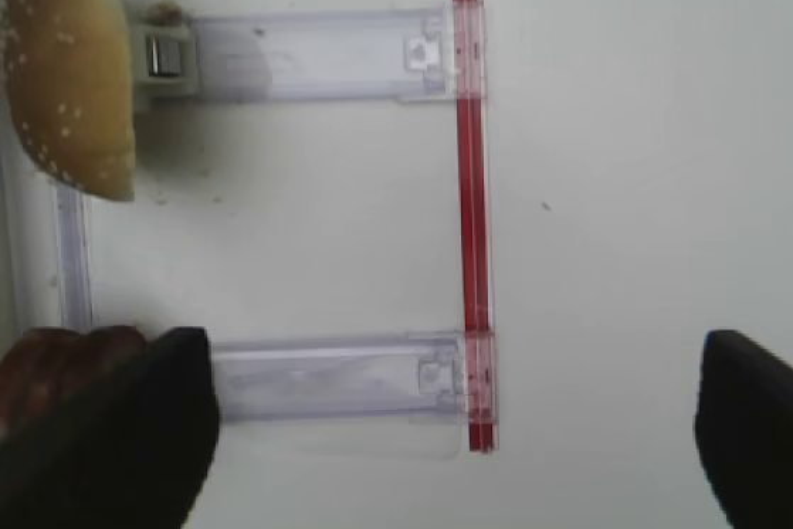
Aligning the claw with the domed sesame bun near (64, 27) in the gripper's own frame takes 10.9 cm to the left and 4.5 cm up.
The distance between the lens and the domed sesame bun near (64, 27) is 19.6 cm.
